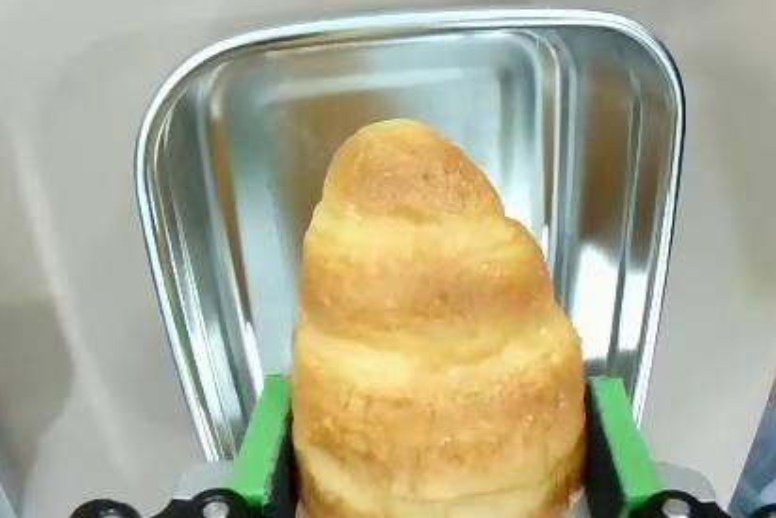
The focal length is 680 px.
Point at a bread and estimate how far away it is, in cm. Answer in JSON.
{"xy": [436, 353], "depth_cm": 11.0}
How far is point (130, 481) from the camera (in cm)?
22.7
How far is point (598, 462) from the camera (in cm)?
11.9
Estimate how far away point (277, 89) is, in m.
0.185
